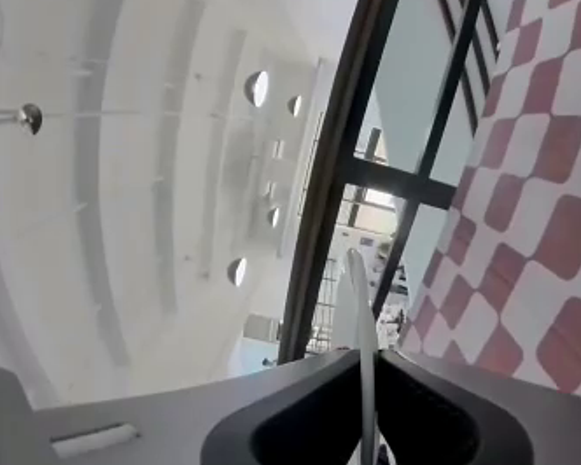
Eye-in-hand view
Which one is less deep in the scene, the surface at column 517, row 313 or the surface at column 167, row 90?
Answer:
the surface at column 517, row 313
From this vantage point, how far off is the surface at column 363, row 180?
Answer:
540 mm
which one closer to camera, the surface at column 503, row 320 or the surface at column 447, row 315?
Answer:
the surface at column 503, row 320
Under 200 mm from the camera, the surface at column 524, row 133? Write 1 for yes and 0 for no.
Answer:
0
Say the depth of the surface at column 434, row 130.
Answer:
479 mm
